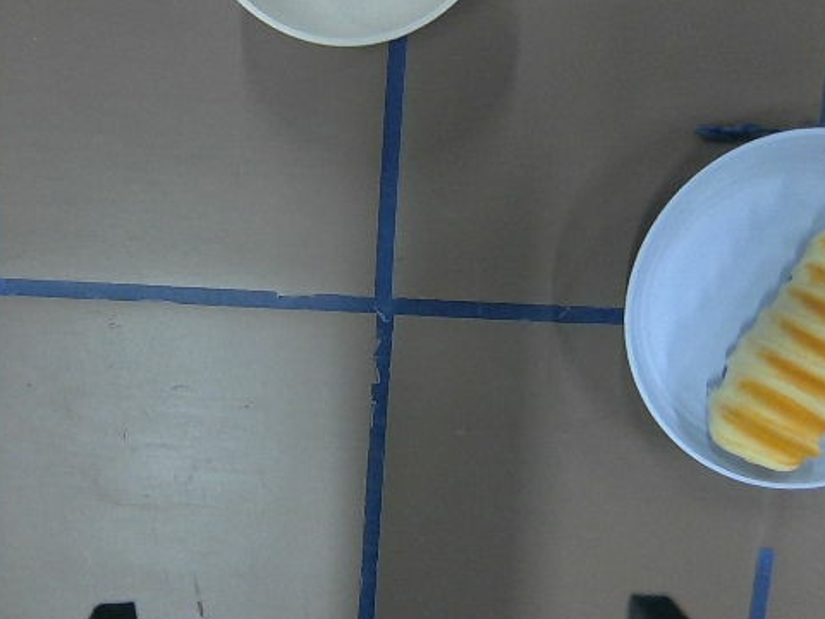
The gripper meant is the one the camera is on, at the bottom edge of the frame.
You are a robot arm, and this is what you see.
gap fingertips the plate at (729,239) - 38.6 centimetres.
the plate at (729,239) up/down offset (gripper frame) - 7.7 centimetres up.
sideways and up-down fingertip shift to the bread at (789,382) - 24.2 centimetres right, then 0.1 centimetres up.
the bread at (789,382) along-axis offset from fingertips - 26.7 centimetres.
